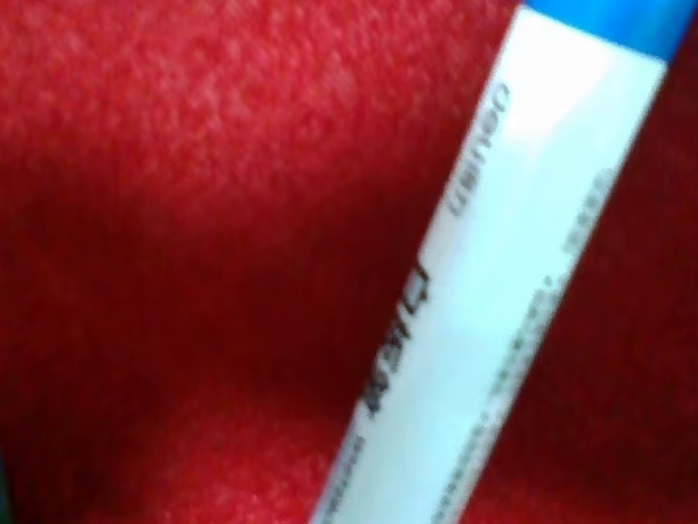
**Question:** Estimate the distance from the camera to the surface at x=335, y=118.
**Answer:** Approx. 4.1 inches

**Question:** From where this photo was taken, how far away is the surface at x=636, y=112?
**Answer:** Approx. 3.5 inches

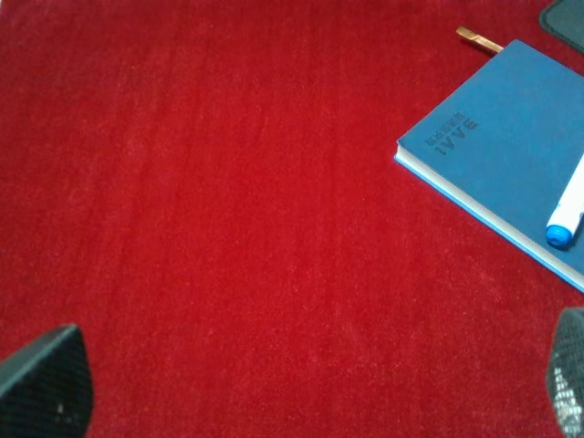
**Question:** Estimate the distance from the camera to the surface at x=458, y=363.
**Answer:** Approx. 13.3 inches

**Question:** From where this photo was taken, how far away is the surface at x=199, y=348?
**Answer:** Approx. 13.7 inches

